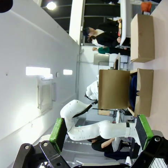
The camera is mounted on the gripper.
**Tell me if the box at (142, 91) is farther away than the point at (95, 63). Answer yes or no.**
No.

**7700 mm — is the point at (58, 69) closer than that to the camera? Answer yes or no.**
Yes.

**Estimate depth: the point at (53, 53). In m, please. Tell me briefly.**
The point at (53, 53) lies at roughly 3.336 m from the camera.

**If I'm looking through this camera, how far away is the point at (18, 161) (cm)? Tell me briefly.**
The distance from the camera to the point at (18, 161) is 8.0 cm.

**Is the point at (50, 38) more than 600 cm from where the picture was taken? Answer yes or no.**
No.

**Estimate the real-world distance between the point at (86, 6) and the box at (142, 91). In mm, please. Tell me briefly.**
From the point at (86, 6) to the box at (142, 91) it is 5910 mm.

